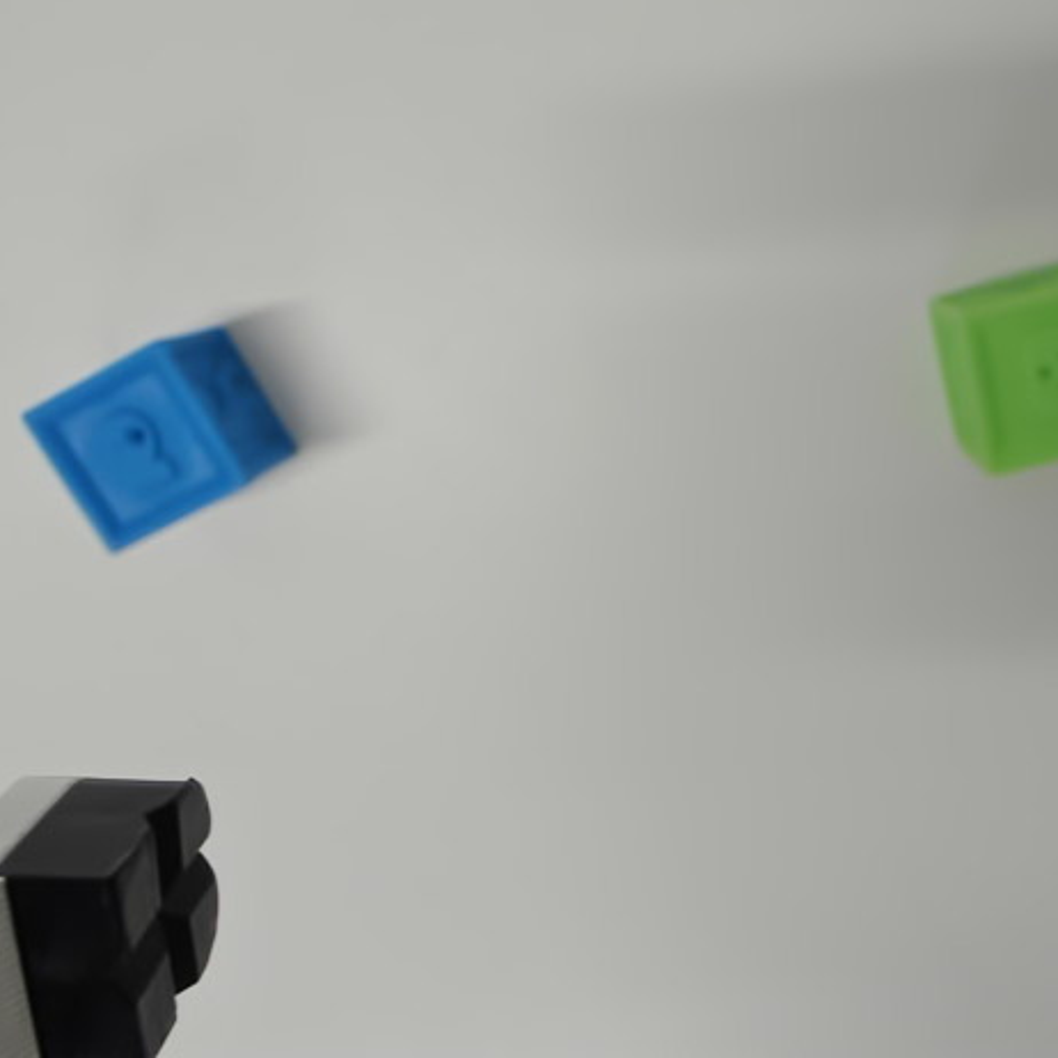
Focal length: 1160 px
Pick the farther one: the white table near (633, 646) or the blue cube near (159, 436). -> white table
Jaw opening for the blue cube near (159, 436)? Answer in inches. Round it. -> 3
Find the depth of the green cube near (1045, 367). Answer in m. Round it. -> 0.37
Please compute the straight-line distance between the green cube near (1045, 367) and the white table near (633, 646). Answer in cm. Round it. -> 19
